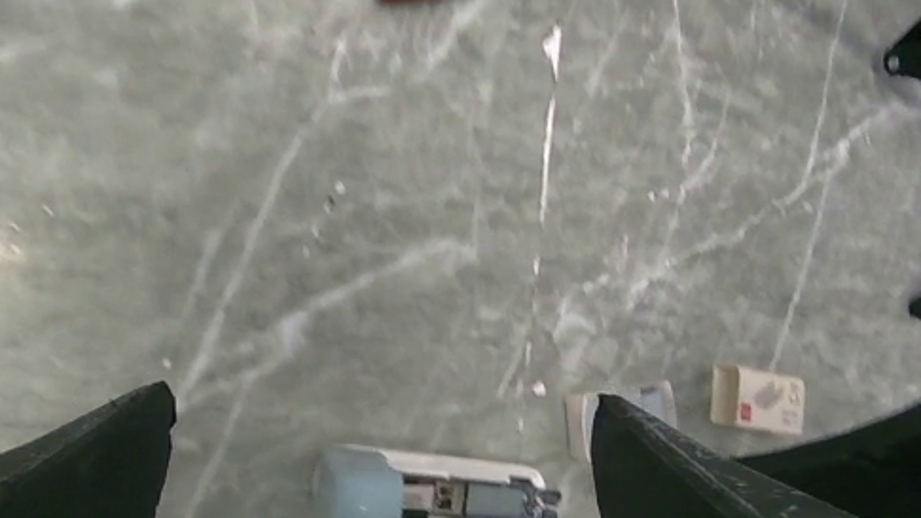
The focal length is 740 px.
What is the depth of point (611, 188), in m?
0.366
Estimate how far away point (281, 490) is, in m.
0.278
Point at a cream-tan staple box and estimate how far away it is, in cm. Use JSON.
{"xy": [749, 399], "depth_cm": 38.3}
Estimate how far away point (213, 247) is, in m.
0.270
